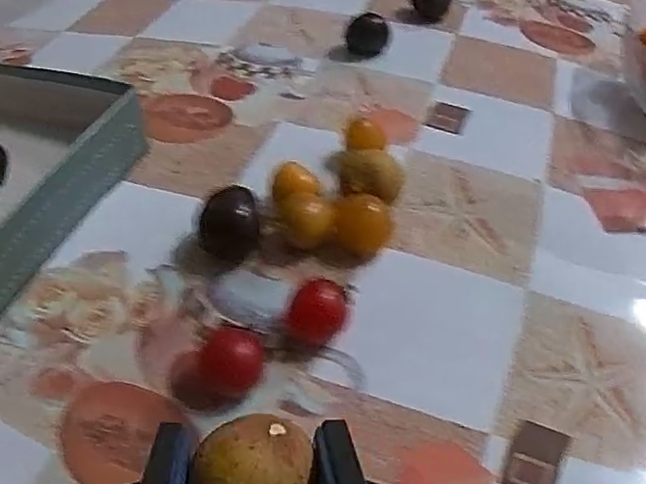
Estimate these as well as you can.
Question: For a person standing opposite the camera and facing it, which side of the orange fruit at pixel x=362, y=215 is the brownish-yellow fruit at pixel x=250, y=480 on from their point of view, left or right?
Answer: Right

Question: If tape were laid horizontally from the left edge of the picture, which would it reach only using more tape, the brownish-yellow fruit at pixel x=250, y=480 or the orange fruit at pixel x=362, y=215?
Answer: The orange fruit

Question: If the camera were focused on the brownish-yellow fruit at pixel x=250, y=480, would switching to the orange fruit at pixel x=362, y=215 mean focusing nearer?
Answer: No

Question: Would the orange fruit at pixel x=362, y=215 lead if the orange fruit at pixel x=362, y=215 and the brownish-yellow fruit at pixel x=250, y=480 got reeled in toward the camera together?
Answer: No

